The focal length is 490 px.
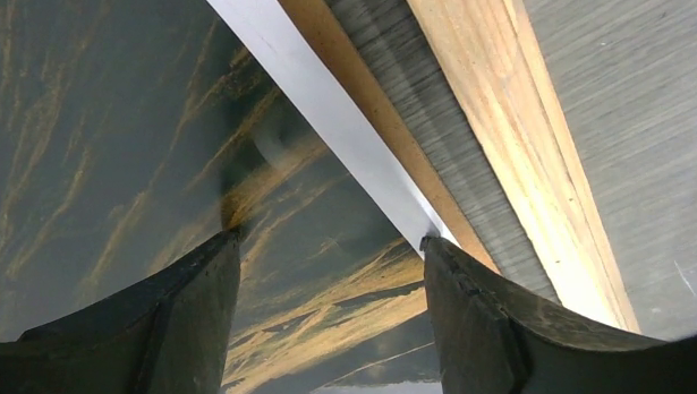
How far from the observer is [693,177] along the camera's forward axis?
13.7 cm

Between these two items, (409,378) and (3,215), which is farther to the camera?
(409,378)

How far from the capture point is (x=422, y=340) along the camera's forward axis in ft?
0.63

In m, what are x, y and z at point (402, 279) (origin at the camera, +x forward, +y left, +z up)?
(0.165, -0.018, -0.027)

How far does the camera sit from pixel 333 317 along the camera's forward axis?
0.594ft

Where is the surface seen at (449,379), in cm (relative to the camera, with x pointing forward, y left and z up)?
(11.7, -2.4, -4.3)

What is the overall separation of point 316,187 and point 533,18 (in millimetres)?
68

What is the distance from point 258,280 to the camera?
0.542 ft

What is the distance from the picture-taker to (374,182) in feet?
0.45

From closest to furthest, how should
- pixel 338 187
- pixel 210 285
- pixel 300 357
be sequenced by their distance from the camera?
pixel 210 285
pixel 338 187
pixel 300 357

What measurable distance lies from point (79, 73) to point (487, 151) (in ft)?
0.33

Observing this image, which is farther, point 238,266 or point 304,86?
point 238,266

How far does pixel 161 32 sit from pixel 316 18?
3.4 centimetres

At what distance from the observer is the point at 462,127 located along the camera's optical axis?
125 mm

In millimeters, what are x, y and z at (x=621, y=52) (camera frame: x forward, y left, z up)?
(111, -62, 33)

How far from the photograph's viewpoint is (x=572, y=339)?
7.0cm

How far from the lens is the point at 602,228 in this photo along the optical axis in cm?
15.0

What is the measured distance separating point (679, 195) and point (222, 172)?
13.0cm

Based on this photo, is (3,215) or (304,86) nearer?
(304,86)

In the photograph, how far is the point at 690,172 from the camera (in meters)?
0.14

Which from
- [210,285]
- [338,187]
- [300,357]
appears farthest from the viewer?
[300,357]

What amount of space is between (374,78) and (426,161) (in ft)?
0.10

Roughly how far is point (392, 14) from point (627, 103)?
0.06 m
